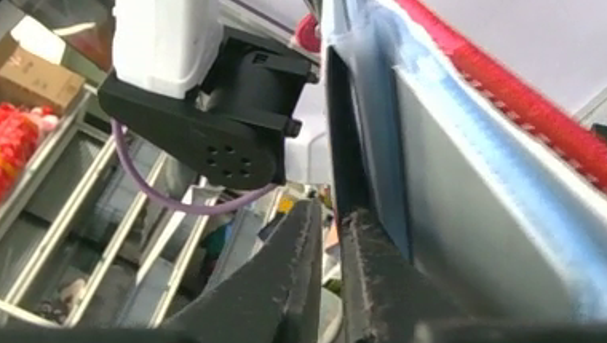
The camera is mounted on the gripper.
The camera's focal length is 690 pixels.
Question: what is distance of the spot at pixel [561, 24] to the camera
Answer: The spot at pixel [561, 24] is at a depth of 720 millimeters.

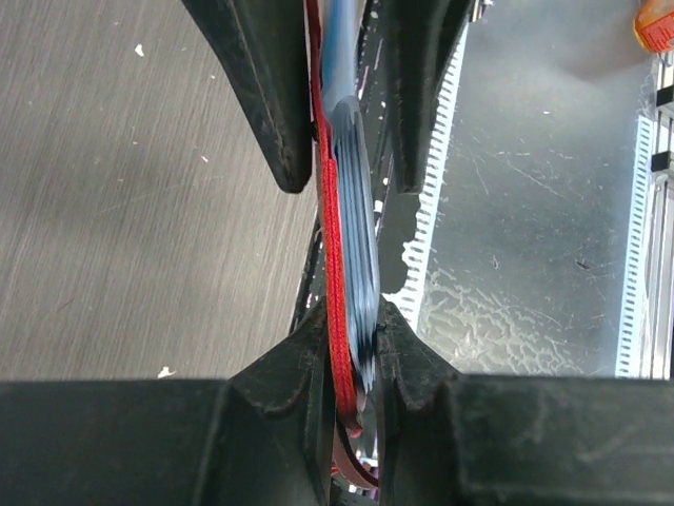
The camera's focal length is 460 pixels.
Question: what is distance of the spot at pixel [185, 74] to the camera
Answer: The spot at pixel [185, 74] is at a depth of 419 millimeters.

